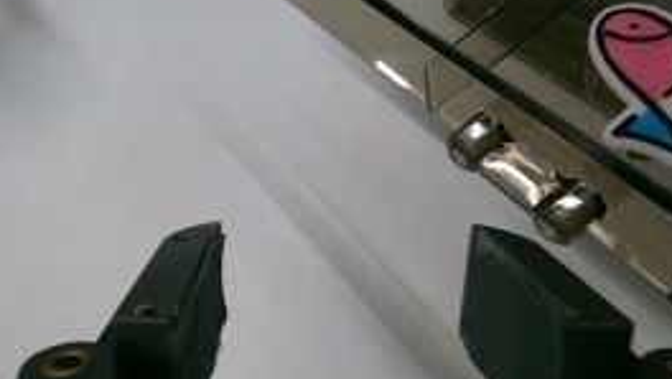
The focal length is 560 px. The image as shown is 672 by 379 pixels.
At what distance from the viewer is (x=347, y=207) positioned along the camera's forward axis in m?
0.22

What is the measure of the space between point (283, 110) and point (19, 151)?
0.14 metres

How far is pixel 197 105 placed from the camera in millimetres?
266

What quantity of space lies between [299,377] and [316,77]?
0.14 metres

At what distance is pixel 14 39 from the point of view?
0.33 m

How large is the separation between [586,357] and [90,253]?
0.680 feet

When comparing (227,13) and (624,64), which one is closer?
(624,64)

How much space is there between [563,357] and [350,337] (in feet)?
0.40

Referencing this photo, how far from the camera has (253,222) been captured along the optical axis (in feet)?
0.73

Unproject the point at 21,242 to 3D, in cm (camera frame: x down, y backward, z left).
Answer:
(2.4, -23.8, 14.2)

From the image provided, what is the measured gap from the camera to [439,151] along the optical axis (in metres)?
0.23

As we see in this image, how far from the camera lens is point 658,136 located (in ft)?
0.40

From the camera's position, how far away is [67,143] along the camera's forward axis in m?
0.27

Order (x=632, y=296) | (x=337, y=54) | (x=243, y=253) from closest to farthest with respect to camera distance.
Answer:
(x=632, y=296), (x=243, y=253), (x=337, y=54)

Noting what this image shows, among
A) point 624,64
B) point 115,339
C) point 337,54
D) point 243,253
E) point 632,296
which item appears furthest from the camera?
point 337,54

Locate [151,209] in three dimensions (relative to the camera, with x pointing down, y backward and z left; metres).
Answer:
(0.009, -0.235, 0.080)

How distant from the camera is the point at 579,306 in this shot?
7.4cm

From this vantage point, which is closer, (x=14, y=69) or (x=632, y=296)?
(x=632, y=296)

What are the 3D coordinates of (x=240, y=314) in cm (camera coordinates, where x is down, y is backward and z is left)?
(4.6, -20.1, 3.5)

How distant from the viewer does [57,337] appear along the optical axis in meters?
0.21

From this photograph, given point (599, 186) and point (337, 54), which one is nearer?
point (599, 186)

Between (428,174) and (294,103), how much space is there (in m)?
0.07

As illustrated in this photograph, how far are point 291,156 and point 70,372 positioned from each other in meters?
0.18
